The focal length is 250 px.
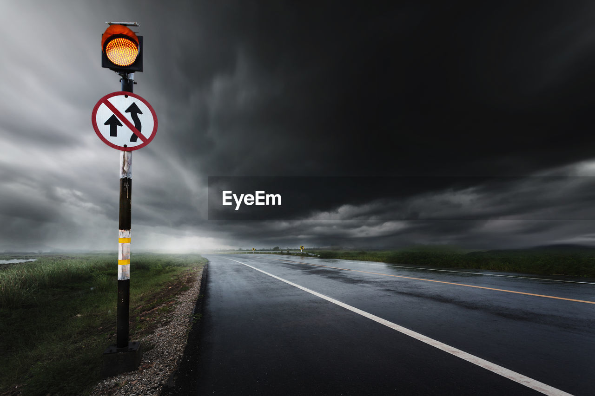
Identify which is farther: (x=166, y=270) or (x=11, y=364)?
(x=166, y=270)

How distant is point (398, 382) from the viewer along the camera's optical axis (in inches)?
100

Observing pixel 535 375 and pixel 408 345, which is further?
pixel 408 345

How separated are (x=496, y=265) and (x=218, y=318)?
639 inches

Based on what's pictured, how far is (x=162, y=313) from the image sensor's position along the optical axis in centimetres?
601

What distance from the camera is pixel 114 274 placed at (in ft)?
52.6

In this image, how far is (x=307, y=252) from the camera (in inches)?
1591

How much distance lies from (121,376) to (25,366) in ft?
8.25

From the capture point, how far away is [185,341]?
3945mm

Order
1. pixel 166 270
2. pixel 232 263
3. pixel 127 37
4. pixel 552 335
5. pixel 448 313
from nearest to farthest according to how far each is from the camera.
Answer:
pixel 127 37
pixel 552 335
pixel 448 313
pixel 166 270
pixel 232 263

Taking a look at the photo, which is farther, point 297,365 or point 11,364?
point 11,364

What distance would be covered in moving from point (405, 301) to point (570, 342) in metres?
2.80

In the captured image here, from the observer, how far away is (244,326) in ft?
15.0

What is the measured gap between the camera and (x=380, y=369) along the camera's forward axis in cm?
281

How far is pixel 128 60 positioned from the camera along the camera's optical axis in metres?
3.23

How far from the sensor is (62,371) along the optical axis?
319 centimetres

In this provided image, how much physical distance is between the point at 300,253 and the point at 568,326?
121 ft

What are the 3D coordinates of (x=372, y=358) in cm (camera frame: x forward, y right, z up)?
(309, 93, -200)

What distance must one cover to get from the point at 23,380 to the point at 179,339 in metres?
1.93

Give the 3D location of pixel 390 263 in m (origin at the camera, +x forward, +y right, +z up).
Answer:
(18.89, 7.09, -5.02)

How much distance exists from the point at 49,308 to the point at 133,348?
27.6 ft

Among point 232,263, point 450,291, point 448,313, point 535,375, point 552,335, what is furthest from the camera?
point 232,263

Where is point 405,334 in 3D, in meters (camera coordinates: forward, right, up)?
(3.82, 1.66, -2.11)
